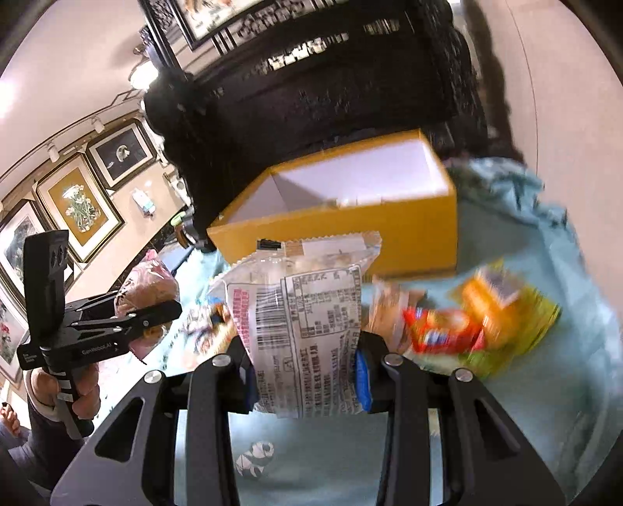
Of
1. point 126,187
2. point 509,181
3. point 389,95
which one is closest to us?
point 509,181

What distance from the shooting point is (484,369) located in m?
0.154

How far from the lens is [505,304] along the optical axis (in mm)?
152

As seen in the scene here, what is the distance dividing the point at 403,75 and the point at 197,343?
2.080 feet

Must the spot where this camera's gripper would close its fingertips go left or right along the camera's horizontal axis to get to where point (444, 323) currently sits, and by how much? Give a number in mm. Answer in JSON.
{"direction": "right", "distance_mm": 116}

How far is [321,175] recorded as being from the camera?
46.2 centimetres

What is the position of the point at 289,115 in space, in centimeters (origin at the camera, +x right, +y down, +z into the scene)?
(-4.8, -32.7, 49.5)

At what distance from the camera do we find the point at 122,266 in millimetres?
2481

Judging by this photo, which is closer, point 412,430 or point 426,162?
point 412,430

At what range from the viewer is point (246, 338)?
9.0 centimetres

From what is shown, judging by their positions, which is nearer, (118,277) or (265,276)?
(265,276)

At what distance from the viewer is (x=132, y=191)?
2.654 metres

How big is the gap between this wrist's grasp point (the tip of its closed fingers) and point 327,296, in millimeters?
43

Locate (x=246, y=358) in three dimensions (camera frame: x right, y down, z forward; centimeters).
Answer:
(-2.5, 4.1, 8.7)

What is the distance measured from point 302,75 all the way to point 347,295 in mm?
528

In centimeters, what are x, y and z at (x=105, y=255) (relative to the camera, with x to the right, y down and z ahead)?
(-262.2, 1.3, 224.5)

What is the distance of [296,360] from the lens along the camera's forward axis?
89 millimetres

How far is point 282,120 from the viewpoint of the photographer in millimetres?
508

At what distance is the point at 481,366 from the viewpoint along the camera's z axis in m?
0.157

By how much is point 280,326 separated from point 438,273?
0.239 m

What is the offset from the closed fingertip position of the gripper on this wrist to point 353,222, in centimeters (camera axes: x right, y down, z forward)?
(4.4, -7.1, 11.5)

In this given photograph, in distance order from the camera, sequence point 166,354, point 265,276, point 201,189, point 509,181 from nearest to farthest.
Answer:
1. point 265,276
2. point 509,181
3. point 166,354
4. point 201,189

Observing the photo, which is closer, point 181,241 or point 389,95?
point 389,95

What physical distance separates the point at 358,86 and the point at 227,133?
1.159 ft

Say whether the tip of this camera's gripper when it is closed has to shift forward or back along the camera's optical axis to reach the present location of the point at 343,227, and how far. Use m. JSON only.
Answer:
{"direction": "forward", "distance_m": 0.123}

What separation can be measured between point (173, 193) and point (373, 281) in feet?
12.870

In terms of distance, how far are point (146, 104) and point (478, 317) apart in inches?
28.44
